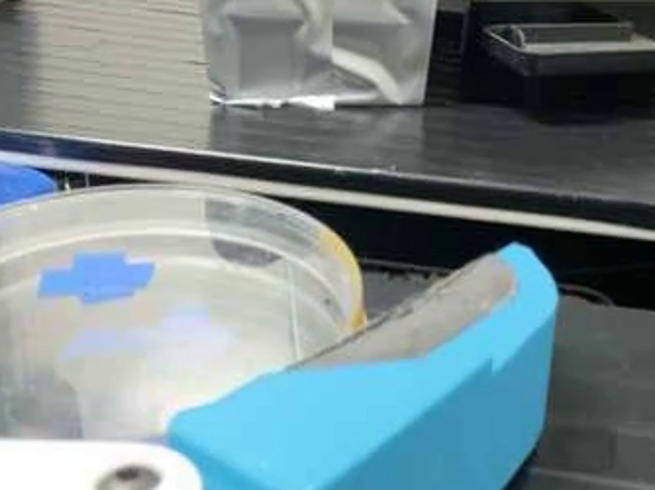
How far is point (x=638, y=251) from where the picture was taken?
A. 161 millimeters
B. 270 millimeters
B
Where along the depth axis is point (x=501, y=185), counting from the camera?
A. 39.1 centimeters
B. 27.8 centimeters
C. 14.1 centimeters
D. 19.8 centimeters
B
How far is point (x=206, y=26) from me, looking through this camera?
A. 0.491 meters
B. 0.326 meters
B
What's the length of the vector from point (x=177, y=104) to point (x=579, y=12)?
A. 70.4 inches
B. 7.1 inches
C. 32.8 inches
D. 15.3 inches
B
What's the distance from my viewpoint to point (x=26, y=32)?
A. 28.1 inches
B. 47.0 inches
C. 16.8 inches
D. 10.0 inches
C
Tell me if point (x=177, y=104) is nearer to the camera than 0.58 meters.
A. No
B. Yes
B
